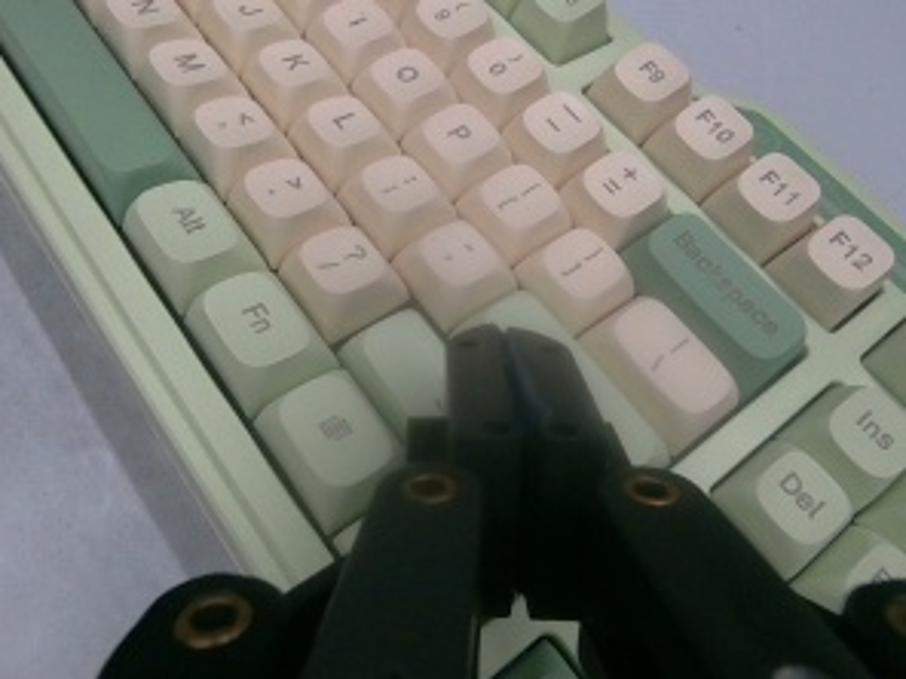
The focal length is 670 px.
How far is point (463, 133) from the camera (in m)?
0.136
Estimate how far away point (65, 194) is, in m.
0.123
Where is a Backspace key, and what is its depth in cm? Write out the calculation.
Location: (723, 301)
Opposite edges: (654, 230), (780, 371)
Span in pixels = sqrt((780 - 654)^2 + (371 - 230)^2) = 189 px
Real span: about 3.5 cm
Distance from the camera = focal length * real span / span in pixels = 670 * 3.5 / 189 = 12.4 cm
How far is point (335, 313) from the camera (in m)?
0.114
